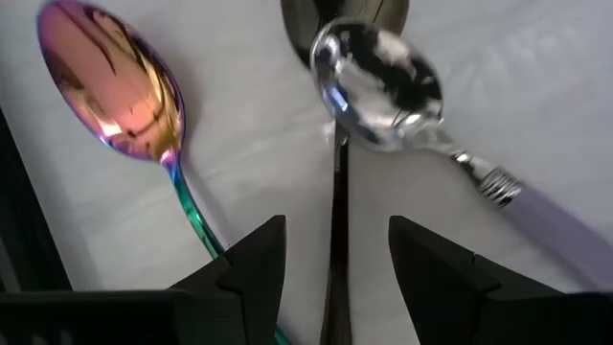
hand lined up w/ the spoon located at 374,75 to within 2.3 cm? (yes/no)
no
